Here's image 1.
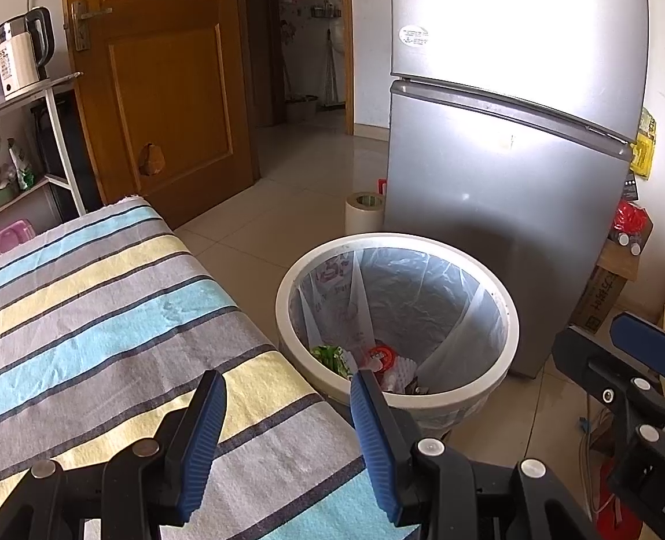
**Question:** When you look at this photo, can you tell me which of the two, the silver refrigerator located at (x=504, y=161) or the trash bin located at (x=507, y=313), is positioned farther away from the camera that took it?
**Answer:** The silver refrigerator is the farther one.

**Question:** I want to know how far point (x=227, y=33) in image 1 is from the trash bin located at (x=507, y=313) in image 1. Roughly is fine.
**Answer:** It comes to 151 centimetres.

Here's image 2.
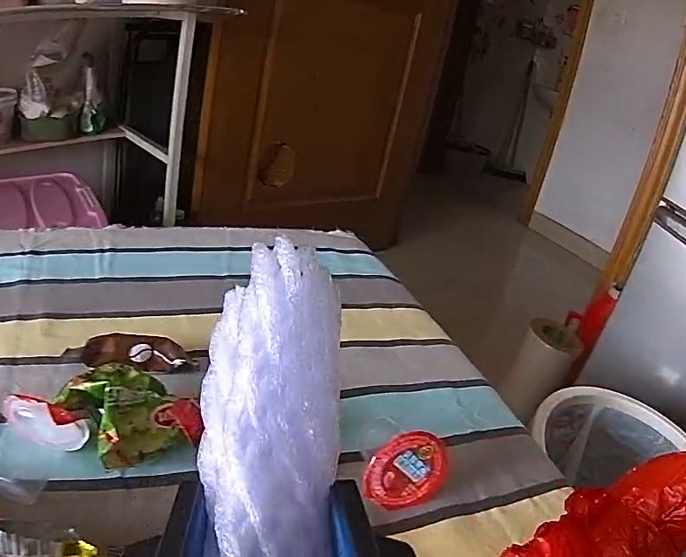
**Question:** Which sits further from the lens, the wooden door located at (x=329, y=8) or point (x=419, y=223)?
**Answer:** Point (x=419, y=223), by depth.

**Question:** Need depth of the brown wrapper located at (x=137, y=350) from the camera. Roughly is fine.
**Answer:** Around 31 centimetres.

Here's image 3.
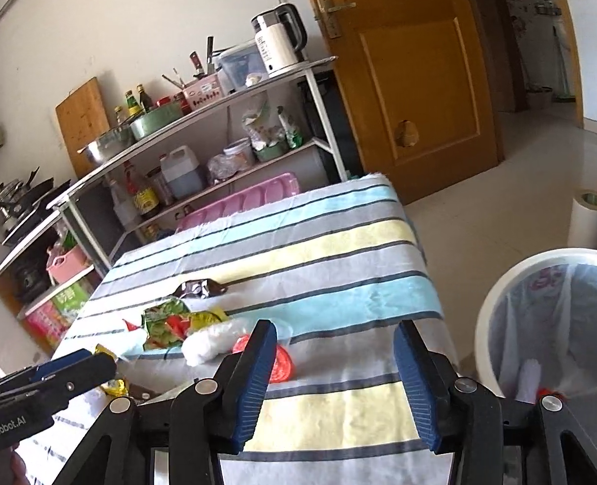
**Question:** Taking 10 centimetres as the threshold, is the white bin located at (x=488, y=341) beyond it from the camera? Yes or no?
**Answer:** Yes.

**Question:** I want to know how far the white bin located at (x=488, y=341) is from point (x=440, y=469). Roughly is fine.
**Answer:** Around 14 centimetres.

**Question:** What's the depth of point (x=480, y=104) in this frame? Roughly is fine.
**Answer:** Point (x=480, y=104) sits about 117 centimetres away.

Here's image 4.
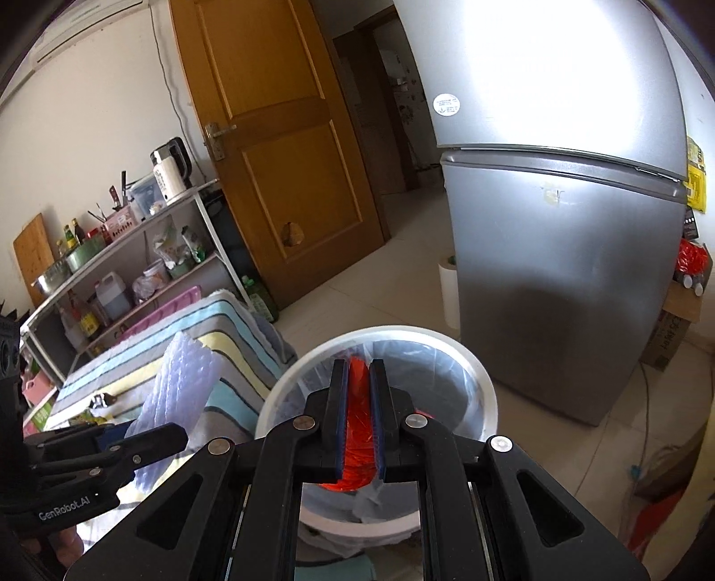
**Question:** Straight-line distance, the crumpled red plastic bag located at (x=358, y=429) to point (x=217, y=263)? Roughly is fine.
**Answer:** It comes to 147 centimetres.

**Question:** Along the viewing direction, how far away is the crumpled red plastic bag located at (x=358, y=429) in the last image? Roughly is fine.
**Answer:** It's about 12 centimetres away.

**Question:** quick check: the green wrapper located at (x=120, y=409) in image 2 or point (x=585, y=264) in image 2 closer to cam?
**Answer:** It looks like the green wrapper located at (x=120, y=409) in image 2 is nearer.

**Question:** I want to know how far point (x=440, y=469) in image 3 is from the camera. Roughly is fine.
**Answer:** 12 centimetres from the camera.

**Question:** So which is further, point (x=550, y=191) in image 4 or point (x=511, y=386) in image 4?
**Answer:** Point (x=511, y=386) in image 4 is further away.

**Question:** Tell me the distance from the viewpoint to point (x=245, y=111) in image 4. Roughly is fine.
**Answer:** Close to 95 centimetres.

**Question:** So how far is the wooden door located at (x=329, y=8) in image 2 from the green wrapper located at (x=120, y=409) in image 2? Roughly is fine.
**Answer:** Just about 128 centimetres.

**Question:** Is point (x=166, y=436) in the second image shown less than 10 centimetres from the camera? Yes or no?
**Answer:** No.

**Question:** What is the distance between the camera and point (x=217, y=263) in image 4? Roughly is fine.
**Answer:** Its depth is about 135 centimetres.

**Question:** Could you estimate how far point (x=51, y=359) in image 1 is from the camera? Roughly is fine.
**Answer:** Close to 21 centimetres.

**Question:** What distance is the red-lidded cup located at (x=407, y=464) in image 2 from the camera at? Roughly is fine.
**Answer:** Its depth is about 26 centimetres.

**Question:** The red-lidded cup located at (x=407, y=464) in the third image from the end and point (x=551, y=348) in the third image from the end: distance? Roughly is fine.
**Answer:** Just about 88 centimetres.

